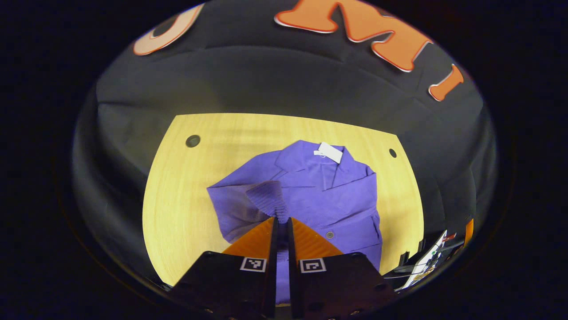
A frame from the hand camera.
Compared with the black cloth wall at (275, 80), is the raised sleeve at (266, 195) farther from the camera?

Nope

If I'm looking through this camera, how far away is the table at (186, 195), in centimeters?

34.0 centimeters

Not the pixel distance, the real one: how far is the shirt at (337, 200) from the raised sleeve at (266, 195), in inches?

12.8 inches

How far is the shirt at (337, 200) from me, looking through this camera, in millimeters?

402 millimeters

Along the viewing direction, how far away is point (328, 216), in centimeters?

36.1 centimeters

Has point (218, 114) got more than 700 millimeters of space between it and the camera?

Nope

